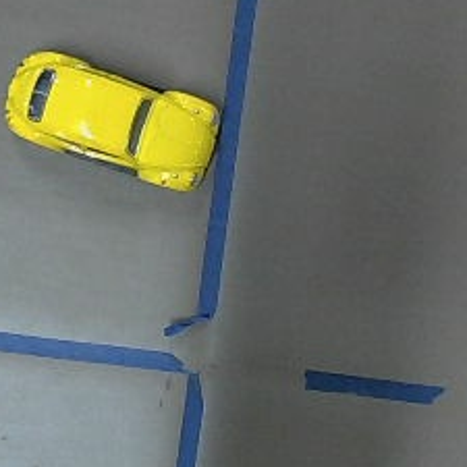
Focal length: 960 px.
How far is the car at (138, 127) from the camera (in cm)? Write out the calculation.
Actual size ≈ 10.5 cm
Opposite edges: (11, 85), (212, 152)
Apparent size = √((212 - 11)² + (152 - 85)²) = 212 px
Distance from the camera = focal length × actual size / apparent size = 960 × 10.5 / 212 = 47.5 cm
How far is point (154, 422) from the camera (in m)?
0.511
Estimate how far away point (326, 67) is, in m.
0.503
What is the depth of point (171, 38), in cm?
50.2
